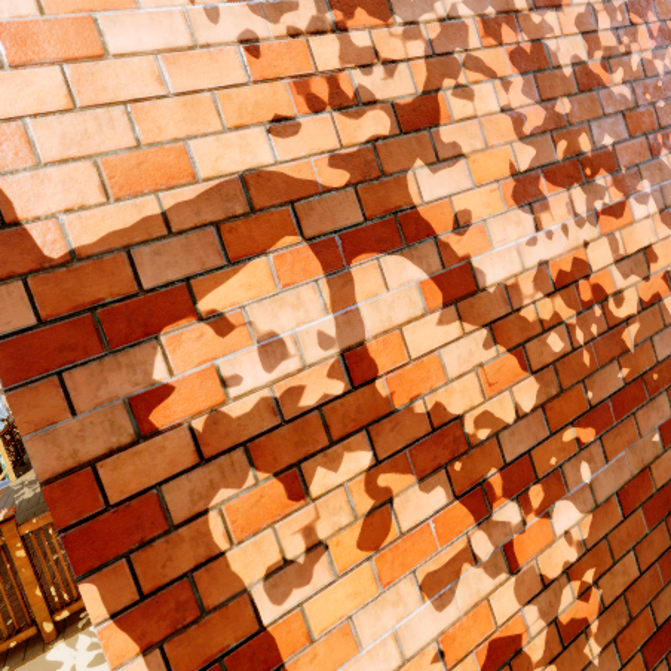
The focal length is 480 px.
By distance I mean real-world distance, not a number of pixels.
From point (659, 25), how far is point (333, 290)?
2290mm

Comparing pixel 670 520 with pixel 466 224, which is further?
pixel 670 520

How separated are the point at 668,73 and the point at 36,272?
293cm

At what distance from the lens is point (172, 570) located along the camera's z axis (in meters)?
1.29

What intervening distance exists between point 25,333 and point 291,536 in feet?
3.02

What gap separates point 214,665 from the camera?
1.34 meters

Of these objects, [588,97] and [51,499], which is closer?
[51,499]

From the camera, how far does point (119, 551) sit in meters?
1.22

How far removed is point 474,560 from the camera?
1772 millimetres

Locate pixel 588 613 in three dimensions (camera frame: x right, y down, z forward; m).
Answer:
(0.97, 1.07, 2.04)

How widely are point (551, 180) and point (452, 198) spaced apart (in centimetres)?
54

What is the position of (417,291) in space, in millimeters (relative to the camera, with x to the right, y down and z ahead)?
(277, -159, 1661)

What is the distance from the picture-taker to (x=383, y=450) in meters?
1.60

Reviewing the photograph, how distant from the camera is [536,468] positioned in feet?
6.30

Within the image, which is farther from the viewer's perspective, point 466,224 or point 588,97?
point 588,97

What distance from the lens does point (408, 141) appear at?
164 centimetres

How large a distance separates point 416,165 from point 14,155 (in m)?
1.23

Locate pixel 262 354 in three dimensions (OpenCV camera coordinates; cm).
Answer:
(-22, 5, 140)

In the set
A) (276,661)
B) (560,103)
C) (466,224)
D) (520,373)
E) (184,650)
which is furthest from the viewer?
(560,103)

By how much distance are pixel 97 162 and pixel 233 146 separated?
38 cm

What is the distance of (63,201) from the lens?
1137 mm

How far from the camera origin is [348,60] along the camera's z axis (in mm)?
1527

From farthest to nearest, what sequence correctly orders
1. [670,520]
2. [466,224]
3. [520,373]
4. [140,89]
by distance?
[670,520]
[520,373]
[466,224]
[140,89]
